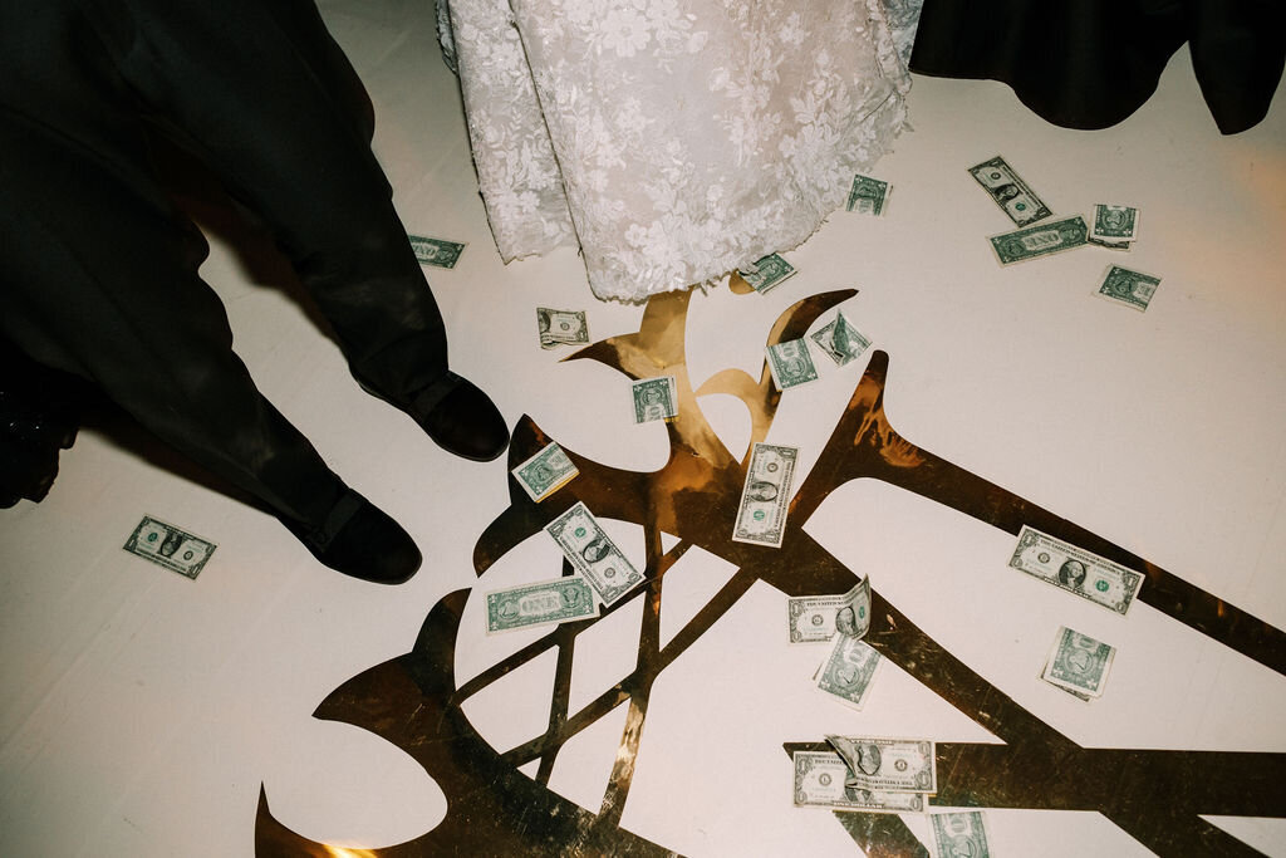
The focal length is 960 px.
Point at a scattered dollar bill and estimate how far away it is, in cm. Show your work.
Location: (1075, 570)
Endpoints: (1017, 544), (1137, 594)
Apparent size = √((1137 - 1017)² + (594 - 544)²) = 130 px
Actual size ≈ 15.6 cm
Distance from the camera = focal length × actual size / apparent size = 960 × 15.6 / 130 = 115.2 cm
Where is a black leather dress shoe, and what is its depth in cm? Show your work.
Location: (456, 417)
Endpoints: (359, 380), (507, 442)
Apparent size = √((507 - 359)² + (442 - 380)²) = 160 px
Actual size ≈ 21.3 cm
Distance from the camera = focal length × actual size / apparent size = 960 × 21.3 / 160 = 127.8 cm
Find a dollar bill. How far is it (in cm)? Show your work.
Location: (842, 795)
Endpoints: (795, 771), (922, 812)
Apparent size = √((922 - 795)² + (812 - 771)²) = 133 px
Actual size ≈ 14.7 cm
Distance from the camera = focal length × actual size / apparent size = 960 × 14.7 / 133 = 106.1 cm
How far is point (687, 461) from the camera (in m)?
1.273
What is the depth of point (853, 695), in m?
1.097
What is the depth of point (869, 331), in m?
1.345
